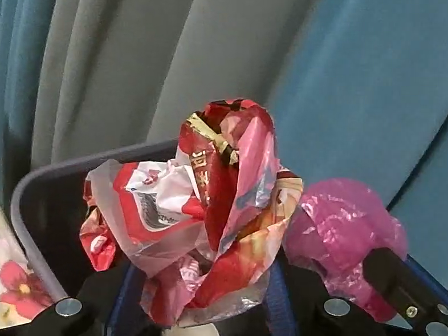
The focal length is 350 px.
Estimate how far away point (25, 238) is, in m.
0.176
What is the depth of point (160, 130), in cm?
38.5
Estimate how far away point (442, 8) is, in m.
0.194
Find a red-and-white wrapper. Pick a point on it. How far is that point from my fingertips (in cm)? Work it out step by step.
Where the fingertips would meet: at (204, 247), depth ~ 13.1 cm
Red-and-white wrapper: at (202, 220), depth ~ 10.0 cm
Ahead = object depth - fingertip depth = 10.0 - 13.1 = -3.1 cm
Right of the fingertips ~ -0.1 cm
Down from the fingertips ~ -1.6 cm
Straight-line distance = sqrt(ahead**2 + right**2 + down**2) = sqrt((-3.1)**2 + (-0.1)**2 + (-1.6)**2) = 3.5 cm
